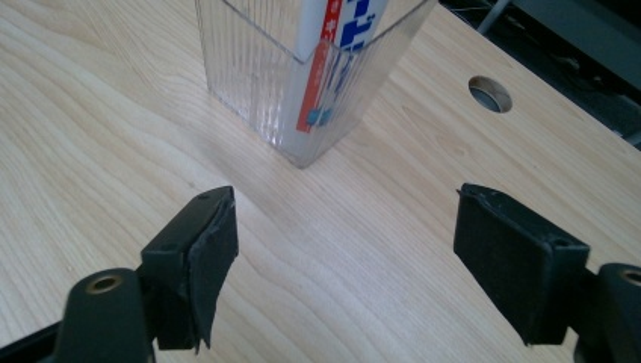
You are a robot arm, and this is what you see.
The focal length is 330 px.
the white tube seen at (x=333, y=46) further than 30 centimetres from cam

No.

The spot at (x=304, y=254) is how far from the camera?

20.2 centimetres.

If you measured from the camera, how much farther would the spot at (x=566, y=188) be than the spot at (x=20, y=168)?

10.8 centimetres.

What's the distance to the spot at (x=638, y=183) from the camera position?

32.3 centimetres.

